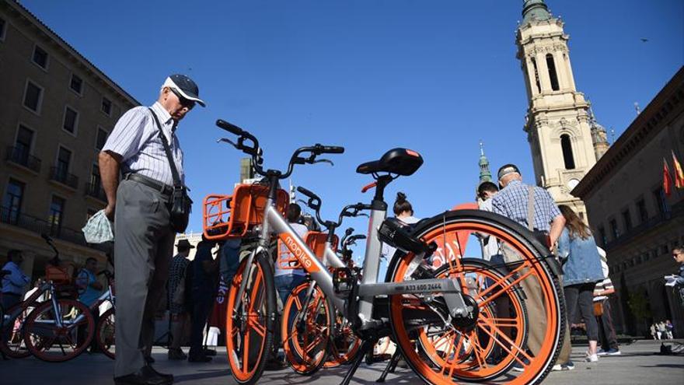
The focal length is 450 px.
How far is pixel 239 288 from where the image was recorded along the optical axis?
320 cm

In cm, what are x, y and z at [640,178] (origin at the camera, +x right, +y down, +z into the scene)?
(2344, -110, 3500)

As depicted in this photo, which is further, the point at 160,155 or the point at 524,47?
the point at 524,47

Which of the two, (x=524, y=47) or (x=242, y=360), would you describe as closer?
(x=242, y=360)

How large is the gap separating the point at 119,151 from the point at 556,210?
387 centimetres

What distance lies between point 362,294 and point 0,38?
2874 centimetres

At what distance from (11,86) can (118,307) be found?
89.7ft

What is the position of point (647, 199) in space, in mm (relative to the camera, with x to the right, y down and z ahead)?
(23107, 528, 33625)

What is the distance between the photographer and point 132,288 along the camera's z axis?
270cm

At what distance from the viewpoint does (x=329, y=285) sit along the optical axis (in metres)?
2.69

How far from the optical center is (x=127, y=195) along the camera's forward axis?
2820 millimetres

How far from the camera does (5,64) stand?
23359 millimetres

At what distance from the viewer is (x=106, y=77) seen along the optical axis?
3052cm

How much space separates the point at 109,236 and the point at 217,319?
8436 mm

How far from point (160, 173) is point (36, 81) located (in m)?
28.3

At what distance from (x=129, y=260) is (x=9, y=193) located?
85.3ft

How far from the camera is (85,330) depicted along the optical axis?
5.70 meters

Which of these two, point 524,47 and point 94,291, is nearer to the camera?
point 94,291

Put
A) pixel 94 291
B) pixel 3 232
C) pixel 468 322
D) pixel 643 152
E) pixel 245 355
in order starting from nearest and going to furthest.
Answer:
1. pixel 468 322
2. pixel 245 355
3. pixel 94 291
4. pixel 3 232
5. pixel 643 152

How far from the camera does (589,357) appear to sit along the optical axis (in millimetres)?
4984

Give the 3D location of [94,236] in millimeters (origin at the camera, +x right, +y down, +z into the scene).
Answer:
(-1610, 283, 2895)

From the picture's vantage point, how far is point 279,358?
482 centimetres

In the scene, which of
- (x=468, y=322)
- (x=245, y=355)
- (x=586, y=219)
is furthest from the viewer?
(x=586, y=219)
